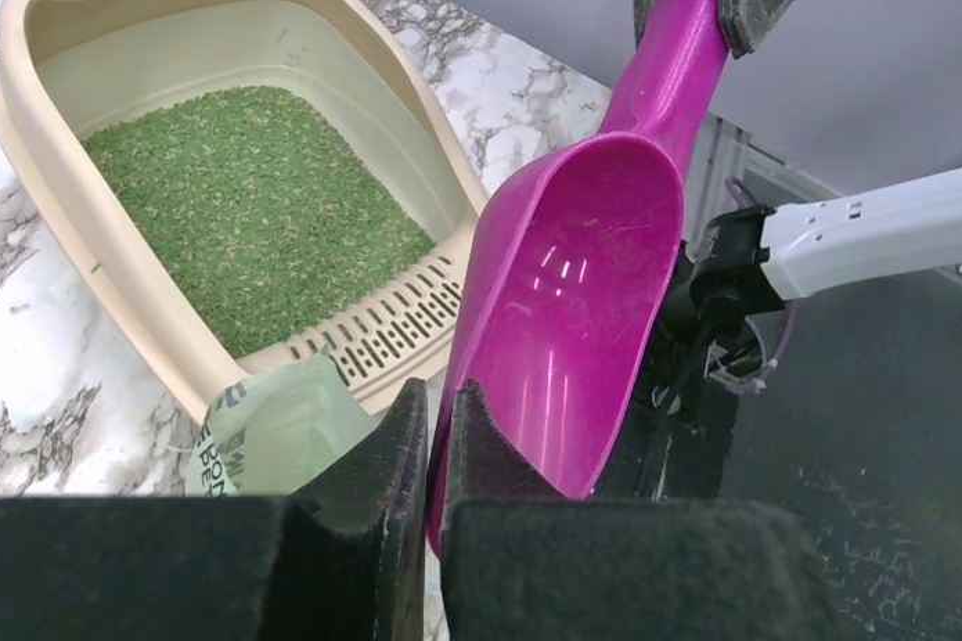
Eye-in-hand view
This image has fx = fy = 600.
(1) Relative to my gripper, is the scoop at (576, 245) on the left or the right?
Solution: Looks like right.
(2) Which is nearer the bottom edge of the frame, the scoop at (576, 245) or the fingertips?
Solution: The fingertips are nearer the bottom of the frame than the scoop at (576, 245).
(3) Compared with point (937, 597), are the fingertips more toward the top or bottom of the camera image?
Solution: The fingertips are closer to the top edge than point (937, 597).
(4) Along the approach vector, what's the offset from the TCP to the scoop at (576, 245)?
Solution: 5.1 cm.
